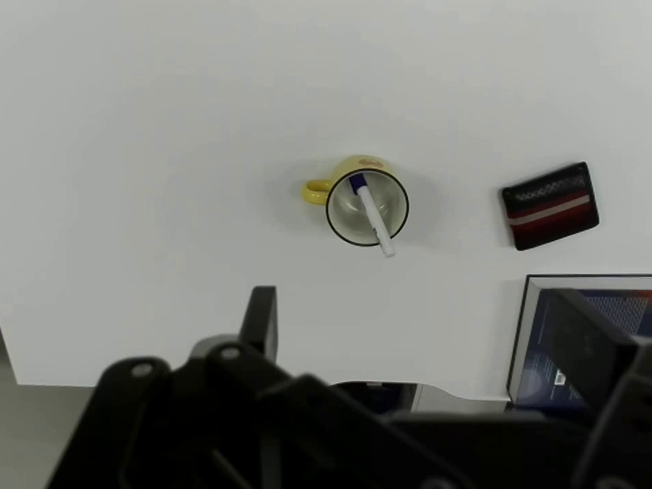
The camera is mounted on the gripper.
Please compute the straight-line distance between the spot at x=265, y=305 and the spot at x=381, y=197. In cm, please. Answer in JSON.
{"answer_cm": 53}
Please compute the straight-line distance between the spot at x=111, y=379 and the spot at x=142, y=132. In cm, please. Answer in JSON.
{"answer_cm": 58}
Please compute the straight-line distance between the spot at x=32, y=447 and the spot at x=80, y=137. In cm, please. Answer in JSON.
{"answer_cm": 71}
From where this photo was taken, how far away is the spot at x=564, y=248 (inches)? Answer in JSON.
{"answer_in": 27}
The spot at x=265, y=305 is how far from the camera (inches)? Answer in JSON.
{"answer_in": 6}
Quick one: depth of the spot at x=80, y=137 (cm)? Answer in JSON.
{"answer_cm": 63}
